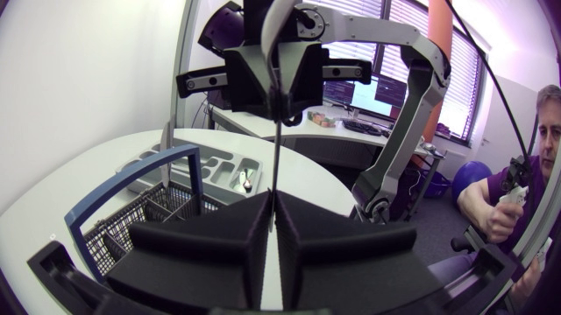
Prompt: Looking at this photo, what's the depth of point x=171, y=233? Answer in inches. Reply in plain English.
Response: The camera is separated from point x=171, y=233 by 1.5 inches.

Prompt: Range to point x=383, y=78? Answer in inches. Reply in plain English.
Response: The range from the camera to point x=383, y=78 is 63.2 inches.

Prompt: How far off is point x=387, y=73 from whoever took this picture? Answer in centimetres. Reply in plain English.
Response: The z-distance from the camera to point x=387, y=73 is 214.9 centimetres.

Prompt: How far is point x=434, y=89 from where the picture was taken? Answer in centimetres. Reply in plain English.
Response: The distance from the camera to point x=434, y=89 is 27.8 centimetres.

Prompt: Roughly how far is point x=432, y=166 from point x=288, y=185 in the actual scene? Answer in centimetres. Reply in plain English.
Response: The direct distance between point x=432, y=166 and point x=288, y=185 works out to 158.2 centimetres.

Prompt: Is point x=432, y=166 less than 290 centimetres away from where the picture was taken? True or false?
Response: True

